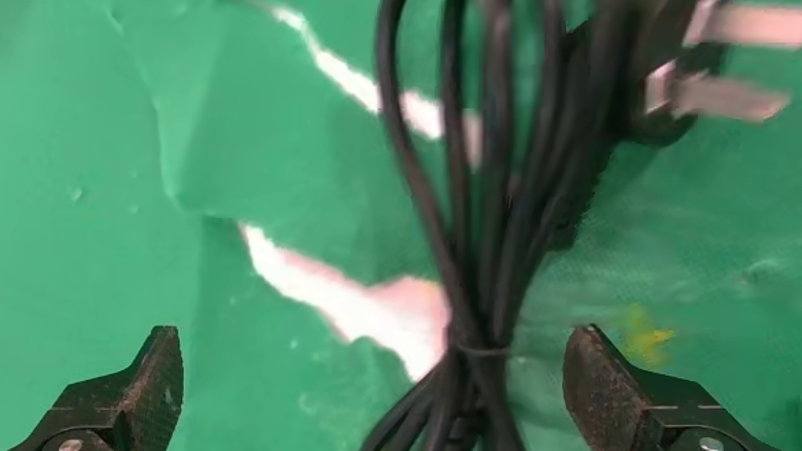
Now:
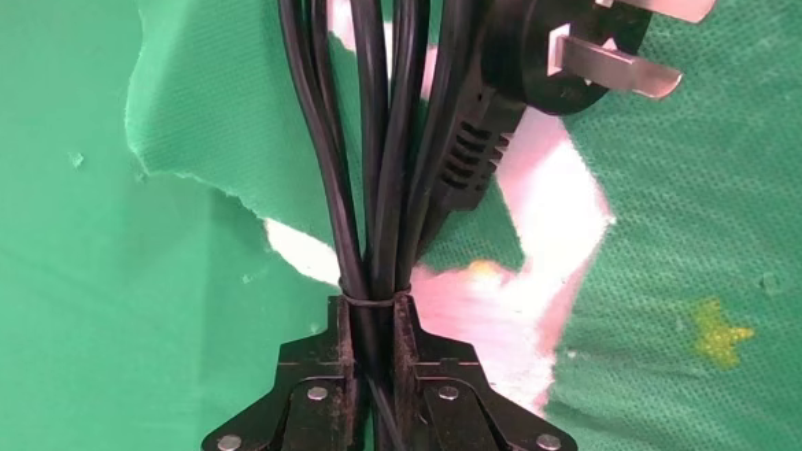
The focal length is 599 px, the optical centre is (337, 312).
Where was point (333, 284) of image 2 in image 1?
[311, 302]
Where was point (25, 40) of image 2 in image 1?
[28, 86]
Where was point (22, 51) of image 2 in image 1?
[25, 96]
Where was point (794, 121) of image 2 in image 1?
[691, 155]
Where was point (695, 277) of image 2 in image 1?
[622, 288]
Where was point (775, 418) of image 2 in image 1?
hidden
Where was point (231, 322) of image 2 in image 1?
[218, 340]
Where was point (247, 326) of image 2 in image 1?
[234, 343]
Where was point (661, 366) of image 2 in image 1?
hidden
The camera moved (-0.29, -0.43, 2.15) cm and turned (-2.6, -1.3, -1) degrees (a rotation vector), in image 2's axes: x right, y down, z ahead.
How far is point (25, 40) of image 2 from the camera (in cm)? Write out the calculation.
Match in image 1: (28, 86)
Lens distortion: small
Corrected for the turn = (28, 86) rotated by (2.6, 1.3, 1) degrees = (44, 52)
Parallax in x = 44 - 25 = 19 px
Pixels from centre = 44 - 337 = -293 px
Depth = (focal length * move right - pixels from centre * move ahead) / parallax = (599 * (-0.29) - (-293) * 2.15) / 19 = (-173.71 - (-629.95)) / 19 = 456.24 / 19 = 24.0 cm
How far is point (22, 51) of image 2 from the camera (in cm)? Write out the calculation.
Match in image 1: (25, 96)
Lens distortion: small
Corrected for the turn = (25, 96) rotated by (2.6, 1.3, 1) degrees = (41, 62)
Parallax in x = 41 - 22 = 19 px
Pixels from centre = 41 - 337 = -296 px
Depth = (focal length * move right - pixels from centre * move ahead) / parallax = (599 * (-0.29) - (-296) * 2.15) / 19 = (-173.71 - (-636.4)) / 19 = 462.69 / 19 = 24.4 cm
